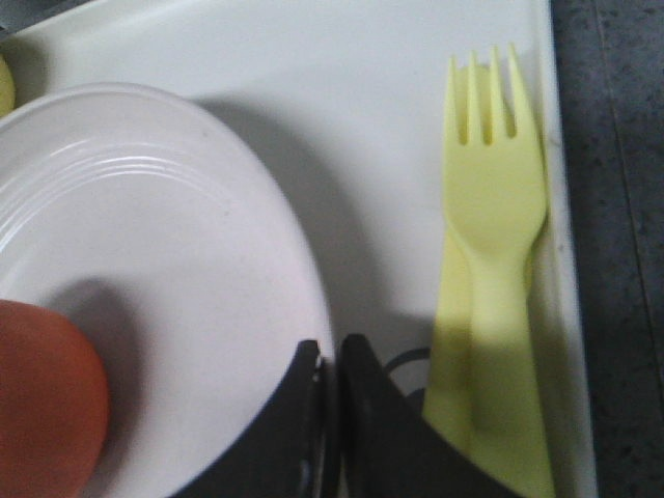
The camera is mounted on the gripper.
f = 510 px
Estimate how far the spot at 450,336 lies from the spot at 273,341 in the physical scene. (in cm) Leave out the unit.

5.0

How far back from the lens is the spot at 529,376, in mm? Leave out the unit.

111

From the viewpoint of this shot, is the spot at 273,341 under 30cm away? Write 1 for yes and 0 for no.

1

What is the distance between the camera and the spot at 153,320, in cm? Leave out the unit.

16.1

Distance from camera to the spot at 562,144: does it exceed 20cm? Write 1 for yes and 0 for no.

0

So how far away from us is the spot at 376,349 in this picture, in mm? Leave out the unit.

137

